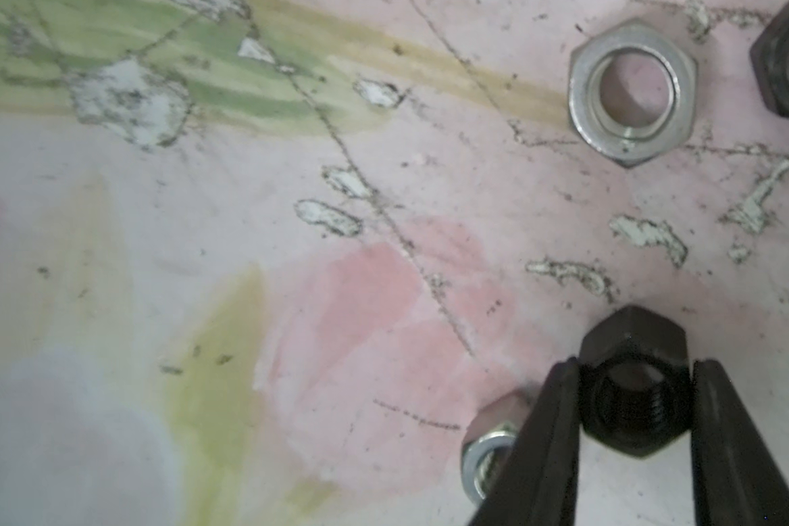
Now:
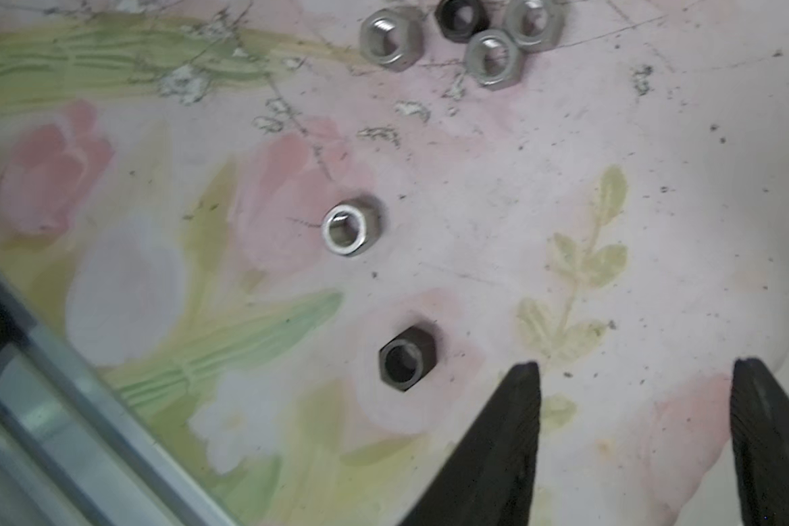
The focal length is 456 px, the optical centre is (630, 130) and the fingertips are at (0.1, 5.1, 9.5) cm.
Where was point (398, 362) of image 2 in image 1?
out of view
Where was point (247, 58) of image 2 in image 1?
[274, 66]
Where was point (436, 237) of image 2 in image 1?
[675, 480]
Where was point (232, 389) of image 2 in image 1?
out of view
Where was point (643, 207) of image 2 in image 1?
out of view
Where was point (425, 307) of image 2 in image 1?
out of view
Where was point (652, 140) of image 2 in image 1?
out of view
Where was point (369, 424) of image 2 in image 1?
out of view
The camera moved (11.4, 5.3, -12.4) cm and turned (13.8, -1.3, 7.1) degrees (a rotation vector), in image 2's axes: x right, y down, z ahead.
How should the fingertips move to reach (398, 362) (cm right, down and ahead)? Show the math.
Same point in image 1: out of view, so can't triangulate
Depth ~ 20.0 cm
Right of the camera ~ -10.2 cm
Down from the camera ~ 9.5 cm
Offset = (right, down, depth) - fingertips = (-10.2, 9.5, 20.0) - (0.1, 5.1, 9.5) = (-10.3, 4.4, 10.5) cm
Between the fingers? no
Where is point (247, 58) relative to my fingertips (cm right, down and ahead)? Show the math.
Same point in image 1: (274, 66)
Lens distortion: small
Without the rotation = (274, 66) rotated by (-13.8, 1.3, -7.1) degrees = (290, 220)
Disparity in y = 220 - 58 = 162 px
Pixels from centre = 220 - 130 = 90 px
Depth = (focal length * move down - pixels from centre * move ahead) / disparity = (456 * 5.3 - 90 * (-12.4)) / 162 = (2416.8 - (-1116)) / 162 = 3532.8 / 162 = 21.8 cm
Right of the camera ~ -18.4 cm
Down from the camera ~ -3.2 cm
Offset = (right, down, depth) - fingertips = (-18.4, -3.2, 21.8) - (0.1, 5.1, 9.5) = (-18.5, -8.3, 12.3) cm
Between the fingers? no
